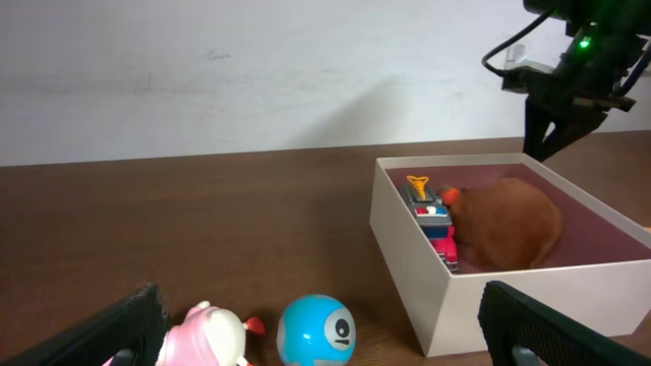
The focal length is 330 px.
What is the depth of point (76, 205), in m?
0.45
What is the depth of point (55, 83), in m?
0.50
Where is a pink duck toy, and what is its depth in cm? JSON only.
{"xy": [204, 342], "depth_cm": 22.7}
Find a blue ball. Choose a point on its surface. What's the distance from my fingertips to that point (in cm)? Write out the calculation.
Where the fingertips would meet: at (323, 300), depth ≈ 9.5 cm
Blue ball: at (317, 336), depth ≈ 22.4 cm
Forward = object depth - fingertip depth = 22.4 - 9.5 = 12.9 cm
Right of the fingertips ≈ -0.5 cm
Down from the fingertips ≈ 7.0 cm
Total distance = √(forward² + right² + down²) = √(12.9² + (-0.5)² + 7.0²) = 14.7 cm
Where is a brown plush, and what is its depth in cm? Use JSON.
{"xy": [507, 219], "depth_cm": 32.8}
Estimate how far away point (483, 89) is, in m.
0.66
